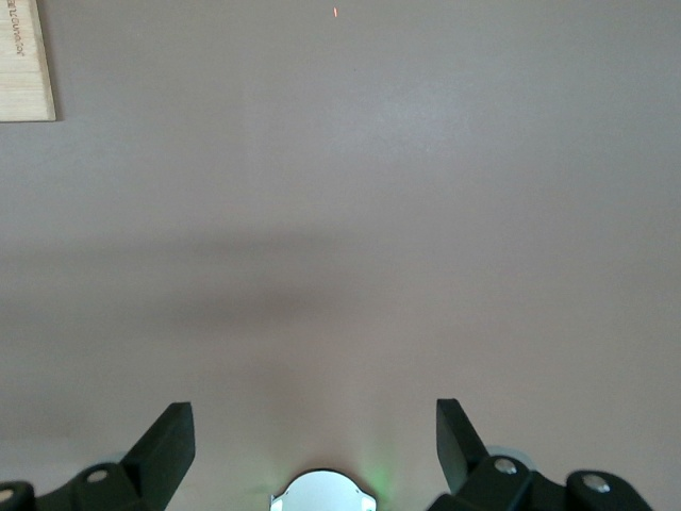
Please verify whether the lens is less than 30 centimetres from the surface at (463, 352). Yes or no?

No

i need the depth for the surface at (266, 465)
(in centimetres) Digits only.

73.0

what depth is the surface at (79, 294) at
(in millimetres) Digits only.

656

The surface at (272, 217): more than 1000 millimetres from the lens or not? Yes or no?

No

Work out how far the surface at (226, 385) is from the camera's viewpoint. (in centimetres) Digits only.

69.3

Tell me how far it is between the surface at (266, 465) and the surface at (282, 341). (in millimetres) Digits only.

244

